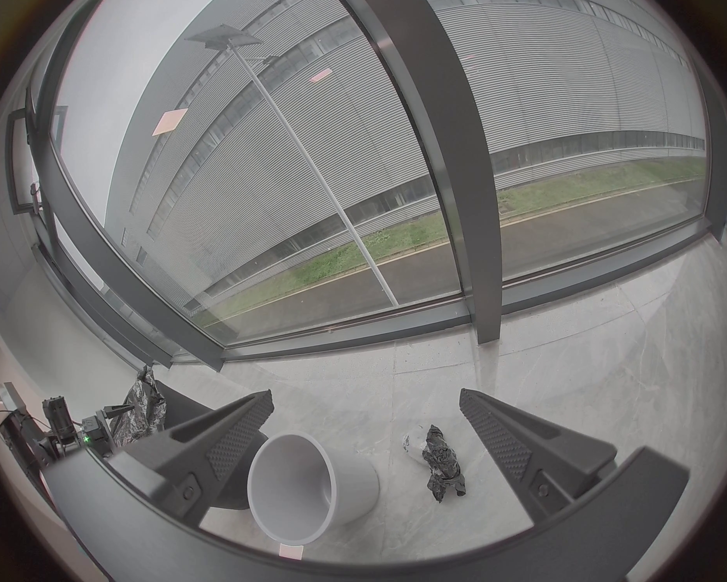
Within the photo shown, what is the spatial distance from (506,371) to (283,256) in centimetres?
70.6

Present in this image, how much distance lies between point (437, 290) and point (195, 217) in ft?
2.661

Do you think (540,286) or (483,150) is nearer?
(483,150)

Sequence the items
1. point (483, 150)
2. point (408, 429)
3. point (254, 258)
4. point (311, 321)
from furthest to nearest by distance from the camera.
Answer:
point (311, 321) → point (254, 258) → point (408, 429) → point (483, 150)

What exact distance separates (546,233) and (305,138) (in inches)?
25.75

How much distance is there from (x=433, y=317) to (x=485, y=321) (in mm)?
186

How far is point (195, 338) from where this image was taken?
0.984 meters

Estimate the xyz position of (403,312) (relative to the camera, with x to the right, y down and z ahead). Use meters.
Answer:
(0.137, 0.071, 0.679)

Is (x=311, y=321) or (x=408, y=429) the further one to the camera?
(x=311, y=321)

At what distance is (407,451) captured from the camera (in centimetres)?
39.1

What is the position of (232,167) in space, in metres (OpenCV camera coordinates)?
(-0.331, -0.310, 0.406)

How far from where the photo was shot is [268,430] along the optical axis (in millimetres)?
640

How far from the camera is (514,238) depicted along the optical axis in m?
0.462

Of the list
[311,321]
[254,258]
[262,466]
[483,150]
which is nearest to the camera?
[483,150]

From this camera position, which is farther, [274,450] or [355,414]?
[355,414]

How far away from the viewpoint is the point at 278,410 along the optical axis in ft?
2.254

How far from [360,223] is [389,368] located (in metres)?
0.440

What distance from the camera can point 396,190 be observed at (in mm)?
425

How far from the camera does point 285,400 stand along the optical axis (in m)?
0.709

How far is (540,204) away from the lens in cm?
38.5

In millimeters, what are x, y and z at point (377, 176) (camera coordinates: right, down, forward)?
(30, -250, 406)

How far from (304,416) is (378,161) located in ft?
2.594

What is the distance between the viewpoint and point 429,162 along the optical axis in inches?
13.93
